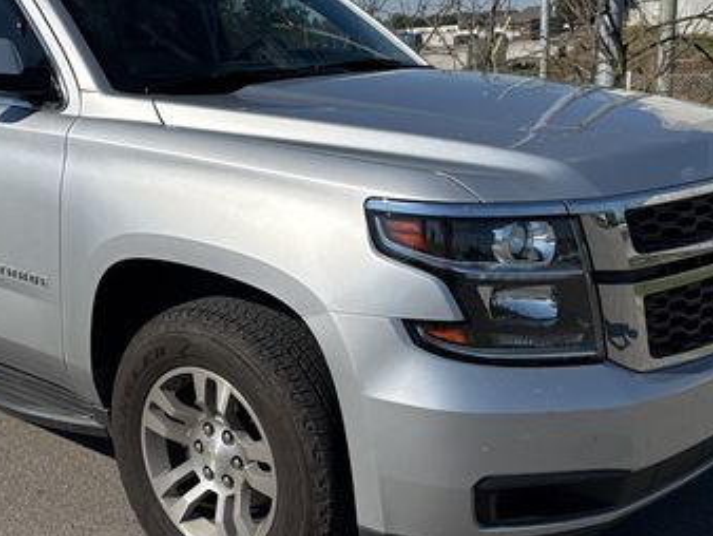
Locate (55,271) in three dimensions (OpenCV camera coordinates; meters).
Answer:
(-0.95, 0.01, 3.46)

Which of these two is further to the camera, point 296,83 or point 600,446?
point 296,83

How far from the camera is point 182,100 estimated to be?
11.1 feet

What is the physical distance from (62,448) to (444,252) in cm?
236

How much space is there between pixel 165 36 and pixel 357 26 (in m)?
1.09

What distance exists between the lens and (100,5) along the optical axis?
3782 mm

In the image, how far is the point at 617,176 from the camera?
2.88 meters

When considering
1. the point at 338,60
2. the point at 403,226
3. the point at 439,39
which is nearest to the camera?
the point at 403,226

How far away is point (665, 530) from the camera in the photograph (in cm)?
378

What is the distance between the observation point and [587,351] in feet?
9.03

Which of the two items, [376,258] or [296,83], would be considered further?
[296,83]

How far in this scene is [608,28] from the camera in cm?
887

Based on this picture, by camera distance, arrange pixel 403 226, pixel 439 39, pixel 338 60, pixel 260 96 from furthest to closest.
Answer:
1. pixel 439 39
2. pixel 338 60
3. pixel 260 96
4. pixel 403 226

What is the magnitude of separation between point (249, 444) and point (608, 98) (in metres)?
1.64

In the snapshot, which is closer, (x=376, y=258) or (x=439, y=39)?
(x=376, y=258)

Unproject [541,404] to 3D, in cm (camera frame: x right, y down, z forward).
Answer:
(43, 32, 267)

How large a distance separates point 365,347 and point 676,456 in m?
0.87

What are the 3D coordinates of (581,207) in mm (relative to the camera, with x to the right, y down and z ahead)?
(539, -146, 2755)

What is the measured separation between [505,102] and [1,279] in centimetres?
176

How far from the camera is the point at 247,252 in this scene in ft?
9.57

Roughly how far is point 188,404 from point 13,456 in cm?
138

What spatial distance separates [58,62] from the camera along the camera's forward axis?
3578 millimetres

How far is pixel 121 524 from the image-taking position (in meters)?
3.76
